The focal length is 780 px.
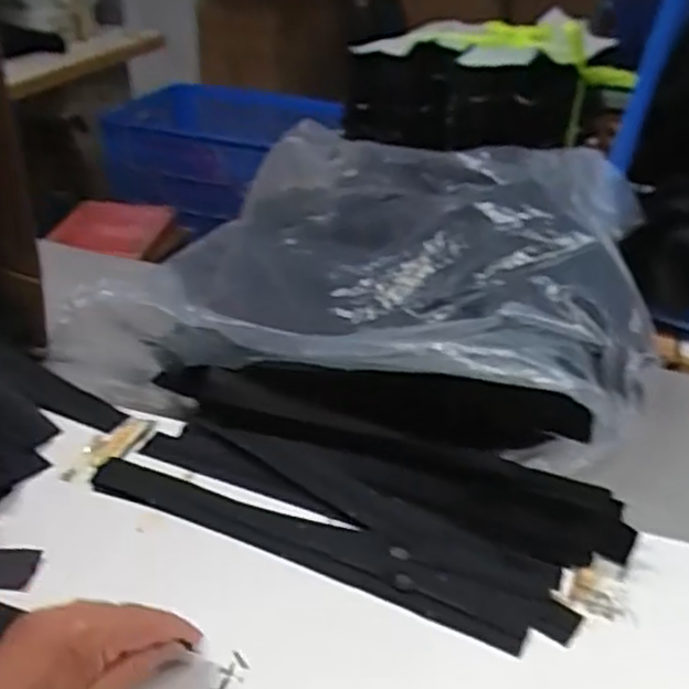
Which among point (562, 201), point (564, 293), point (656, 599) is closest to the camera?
point (656, 599)

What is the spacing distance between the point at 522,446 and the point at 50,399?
0.419 m

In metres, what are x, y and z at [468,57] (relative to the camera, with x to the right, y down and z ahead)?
(0.174, -0.402, 1.095)

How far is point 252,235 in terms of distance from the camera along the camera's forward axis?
2.816 feet

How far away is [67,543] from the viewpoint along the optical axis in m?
0.575

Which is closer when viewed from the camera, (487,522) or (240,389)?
(487,522)

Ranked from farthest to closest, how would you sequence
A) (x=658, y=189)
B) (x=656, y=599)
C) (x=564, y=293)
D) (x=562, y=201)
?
1. (x=658, y=189)
2. (x=562, y=201)
3. (x=564, y=293)
4. (x=656, y=599)

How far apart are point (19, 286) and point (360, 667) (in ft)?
1.589

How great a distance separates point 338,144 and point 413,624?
2.193 feet

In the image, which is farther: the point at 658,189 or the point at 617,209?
the point at 658,189

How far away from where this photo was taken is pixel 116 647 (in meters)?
0.430

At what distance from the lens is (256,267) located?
2.581 feet

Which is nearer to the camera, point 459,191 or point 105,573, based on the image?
point 105,573

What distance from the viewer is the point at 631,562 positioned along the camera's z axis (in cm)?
57.2

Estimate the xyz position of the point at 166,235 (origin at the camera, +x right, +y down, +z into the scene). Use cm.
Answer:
(-35.6, -21.7, 156.6)

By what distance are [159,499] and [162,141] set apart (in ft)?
4.768

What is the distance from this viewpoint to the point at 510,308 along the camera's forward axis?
67.3cm

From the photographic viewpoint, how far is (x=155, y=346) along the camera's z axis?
702 mm

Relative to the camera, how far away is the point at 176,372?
0.702 metres

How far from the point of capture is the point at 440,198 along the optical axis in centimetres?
85.2

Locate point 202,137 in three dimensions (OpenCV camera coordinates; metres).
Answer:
(-0.327, -0.477, 1.805)

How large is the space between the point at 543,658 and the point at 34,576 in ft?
1.142

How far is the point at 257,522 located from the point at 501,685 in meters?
0.208
